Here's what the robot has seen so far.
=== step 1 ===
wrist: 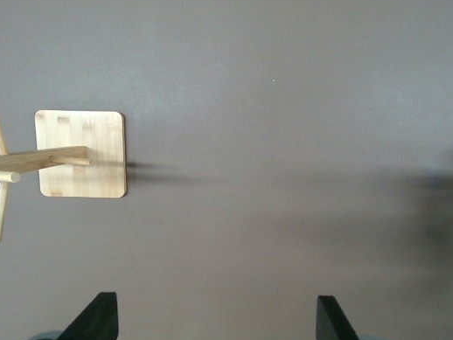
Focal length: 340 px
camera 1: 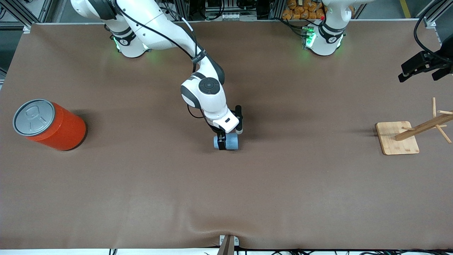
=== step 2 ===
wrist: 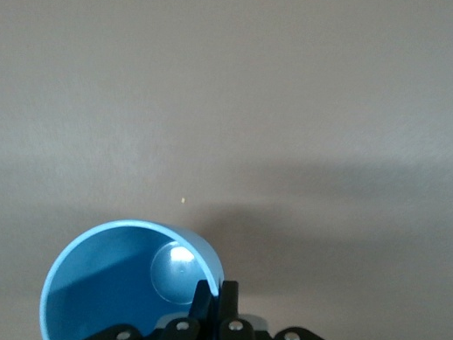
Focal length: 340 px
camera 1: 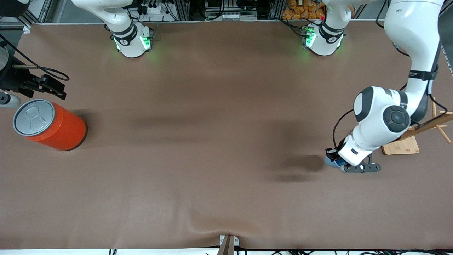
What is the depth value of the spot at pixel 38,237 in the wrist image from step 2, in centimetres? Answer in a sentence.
The spot at pixel 38,237 in the wrist image from step 2 has a depth from the camera of 28.8 cm.
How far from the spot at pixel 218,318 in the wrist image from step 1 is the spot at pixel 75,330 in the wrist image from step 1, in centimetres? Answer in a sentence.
Measured in 3D, the distance from the spot at pixel 75,330 in the wrist image from step 1 to the spot at pixel 218,318 in the wrist image from step 1 is 61.4 cm.
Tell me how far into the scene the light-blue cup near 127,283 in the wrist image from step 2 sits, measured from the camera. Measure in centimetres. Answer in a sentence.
The camera is separated from the light-blue cup near 127,283 in the wrist image from step 2 by 19.8 cm.
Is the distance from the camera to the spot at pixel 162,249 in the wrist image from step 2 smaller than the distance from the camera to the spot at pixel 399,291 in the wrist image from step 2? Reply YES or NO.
YES
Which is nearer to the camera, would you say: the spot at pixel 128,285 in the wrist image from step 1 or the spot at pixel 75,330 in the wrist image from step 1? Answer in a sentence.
Of the spot at pixel 75,330 in the wrist image from step 1 and the spot at pixel 128,285 in the wrist image from step 1, the one nearer the lens is the spot at pixel 75,330 in the wrist image from step 1.
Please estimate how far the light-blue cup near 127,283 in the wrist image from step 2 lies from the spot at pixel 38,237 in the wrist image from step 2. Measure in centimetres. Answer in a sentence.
The Euclidean distance from the light-blue cup near 127,283 in the wrist image from step 2 to the spot at pixel 38,237 in the wrist image from step 2 measures 13.5 cm.
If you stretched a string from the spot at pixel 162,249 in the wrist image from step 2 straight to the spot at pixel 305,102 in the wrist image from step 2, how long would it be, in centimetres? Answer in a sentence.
Measured in 3D, the distance from the spot at pixel 162,249 in the wrist image from step 2 to the spot at pixel 305,102 in the wrist image from step 2 is 16.8 cm.
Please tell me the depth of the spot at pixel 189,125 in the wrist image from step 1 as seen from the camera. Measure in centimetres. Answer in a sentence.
As far as I can tell, the spot at pixel 189,125 in the wrist image from step 1 is 63.5 cm from the camera.
